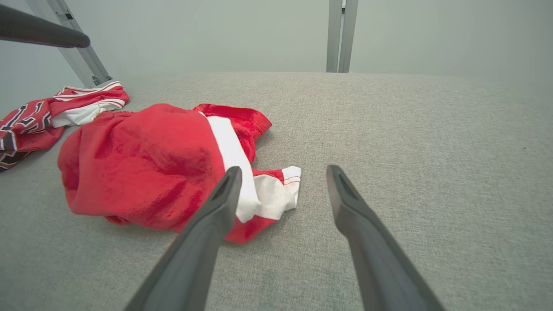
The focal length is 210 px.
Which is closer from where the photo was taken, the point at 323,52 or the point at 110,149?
the point at 110,149

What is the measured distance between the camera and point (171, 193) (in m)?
0.18

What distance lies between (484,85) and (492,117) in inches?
4.29

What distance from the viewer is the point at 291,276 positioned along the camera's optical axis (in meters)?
0.17

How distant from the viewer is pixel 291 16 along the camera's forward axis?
62.9 cm

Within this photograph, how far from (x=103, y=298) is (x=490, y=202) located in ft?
1.18

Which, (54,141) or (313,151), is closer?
(313,151)

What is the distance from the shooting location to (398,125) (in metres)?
0.27

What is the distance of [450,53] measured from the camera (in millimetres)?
591

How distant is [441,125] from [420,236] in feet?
0.54

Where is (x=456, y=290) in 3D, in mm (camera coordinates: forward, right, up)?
(150, 132, -100)

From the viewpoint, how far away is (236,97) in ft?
1.20

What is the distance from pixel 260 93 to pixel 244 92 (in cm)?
3.2

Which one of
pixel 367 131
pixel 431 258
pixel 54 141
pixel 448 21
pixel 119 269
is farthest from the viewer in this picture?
pixel 448 21

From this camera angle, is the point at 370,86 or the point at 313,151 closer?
the point at 313,151

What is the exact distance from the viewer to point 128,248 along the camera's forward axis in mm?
202

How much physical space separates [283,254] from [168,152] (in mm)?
127

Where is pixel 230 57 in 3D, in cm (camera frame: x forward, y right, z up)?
(76.4, -16.6, 35.2)

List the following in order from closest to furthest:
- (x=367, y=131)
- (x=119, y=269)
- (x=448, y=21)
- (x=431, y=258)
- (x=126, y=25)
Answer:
(x=431, y=258) → (x=119, y=269) → (x=367, y=131) → (x=448, y=21) → (x=126, y=25)

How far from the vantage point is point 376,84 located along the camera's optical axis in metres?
0.36

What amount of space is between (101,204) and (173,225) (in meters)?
0.06

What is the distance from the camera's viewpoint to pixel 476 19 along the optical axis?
20.53 inches

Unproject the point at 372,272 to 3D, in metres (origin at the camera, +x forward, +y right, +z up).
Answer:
(0.062, 0.028, -0.035)
